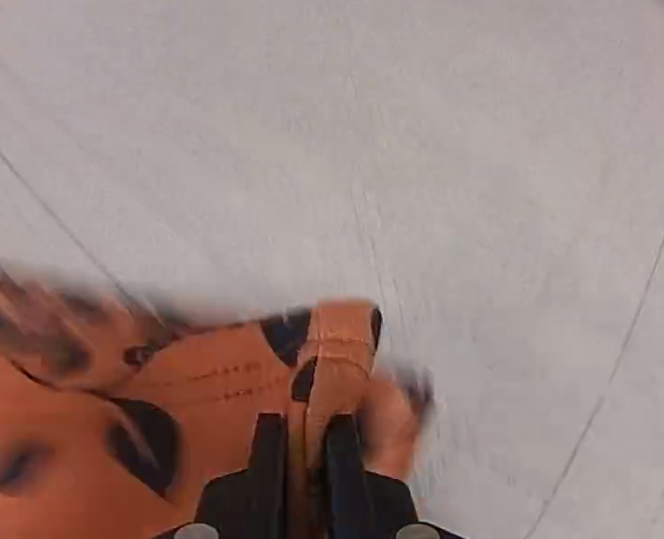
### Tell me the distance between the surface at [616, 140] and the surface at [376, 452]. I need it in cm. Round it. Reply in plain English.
The vector from the surface at [616, 140] to the surface at [376, 452] has a length of 19 cm.

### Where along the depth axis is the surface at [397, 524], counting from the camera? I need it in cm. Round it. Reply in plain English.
The z-distance from the camera to the surface at [397, 524] is 8 cm.

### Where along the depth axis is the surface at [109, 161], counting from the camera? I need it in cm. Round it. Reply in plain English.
The distance from the camera to the surface at [109, 161] is 23 cm.

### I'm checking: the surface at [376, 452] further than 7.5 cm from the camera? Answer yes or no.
yes

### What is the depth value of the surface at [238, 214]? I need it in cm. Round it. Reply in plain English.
The camera sees the surface at [238, 214] at a depth of 21 cm.

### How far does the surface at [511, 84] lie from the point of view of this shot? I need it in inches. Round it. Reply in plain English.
Seen from the camera, the surface at [511, 84] lies at a depth of 10 in.

